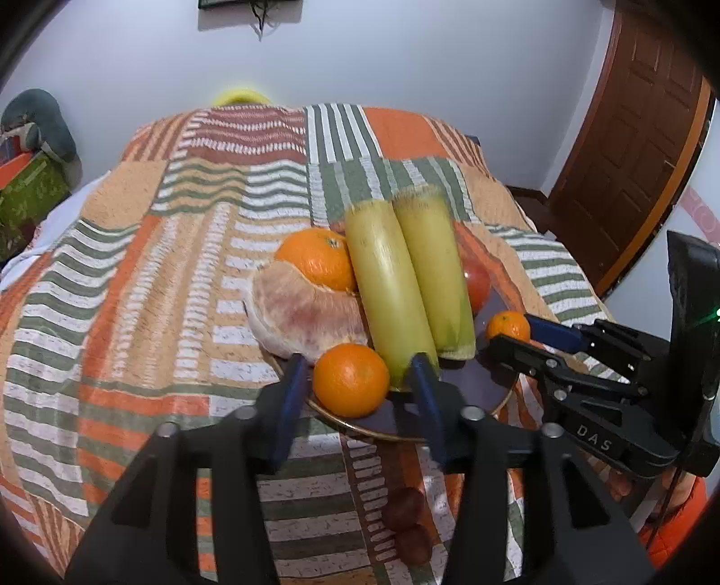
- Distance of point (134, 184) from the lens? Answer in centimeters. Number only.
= 23.9
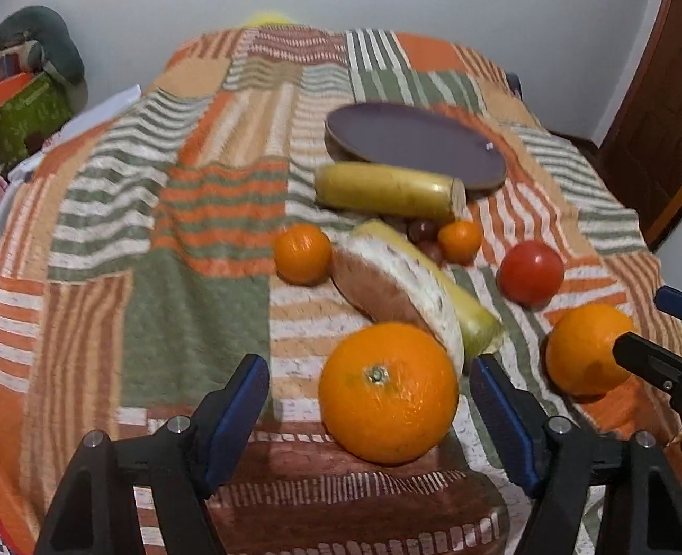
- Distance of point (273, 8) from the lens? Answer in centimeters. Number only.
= 94.4
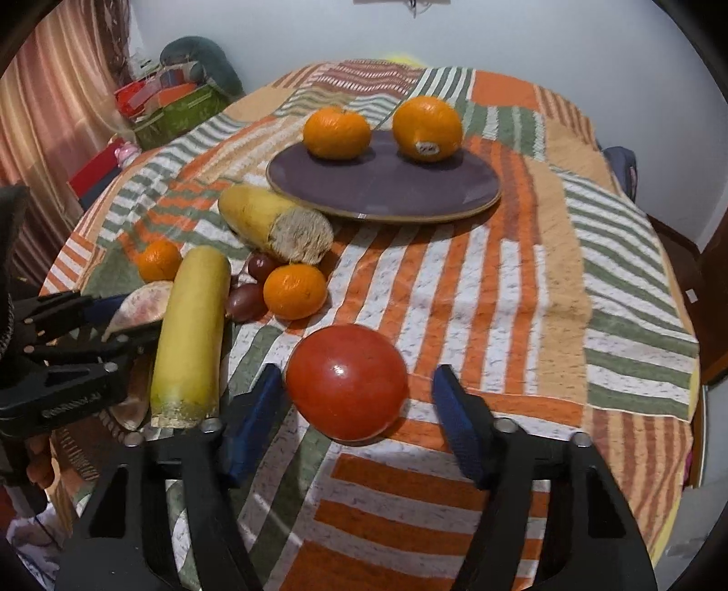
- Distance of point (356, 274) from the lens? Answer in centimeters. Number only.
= 16.0
